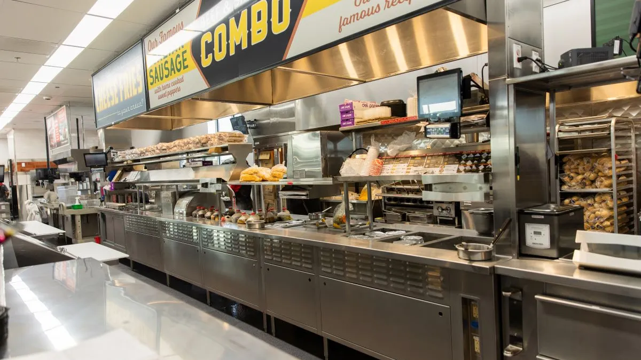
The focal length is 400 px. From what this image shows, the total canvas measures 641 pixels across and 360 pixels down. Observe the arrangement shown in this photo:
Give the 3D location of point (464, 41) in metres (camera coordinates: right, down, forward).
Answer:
(1.03, -0.99, 2.86)

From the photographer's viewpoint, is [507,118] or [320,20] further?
[320,20]

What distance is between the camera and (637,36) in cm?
166

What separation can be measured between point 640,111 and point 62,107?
34.1 feet

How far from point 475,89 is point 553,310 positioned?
2597 mm

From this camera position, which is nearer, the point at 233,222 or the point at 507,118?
the point at 507,118

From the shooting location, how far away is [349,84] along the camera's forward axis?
12.6 ft

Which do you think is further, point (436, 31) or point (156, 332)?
point (436, 31)

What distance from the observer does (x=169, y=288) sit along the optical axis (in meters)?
5.45

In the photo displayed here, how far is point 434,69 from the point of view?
487 centimetres

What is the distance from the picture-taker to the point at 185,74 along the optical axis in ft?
13.6

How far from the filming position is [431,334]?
246cm

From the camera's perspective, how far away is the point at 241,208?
22.3 ft

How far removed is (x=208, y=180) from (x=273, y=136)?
2.48m

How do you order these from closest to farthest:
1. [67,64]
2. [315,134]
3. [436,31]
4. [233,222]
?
[436,31] → [315,134] → [233,222] → [67,64]

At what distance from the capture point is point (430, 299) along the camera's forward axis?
2.46 metres

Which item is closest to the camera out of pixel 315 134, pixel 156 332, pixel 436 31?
pixel 156 332

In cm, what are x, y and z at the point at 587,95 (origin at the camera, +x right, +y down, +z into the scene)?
(292, -92, 438)

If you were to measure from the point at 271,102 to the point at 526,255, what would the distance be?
3.18m

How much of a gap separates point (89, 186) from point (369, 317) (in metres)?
9.38

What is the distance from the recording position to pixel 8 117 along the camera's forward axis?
11094 mm

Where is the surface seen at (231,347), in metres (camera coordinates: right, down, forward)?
(-0.27, 0.52, 1.23)

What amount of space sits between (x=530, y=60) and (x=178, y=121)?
5.40 m
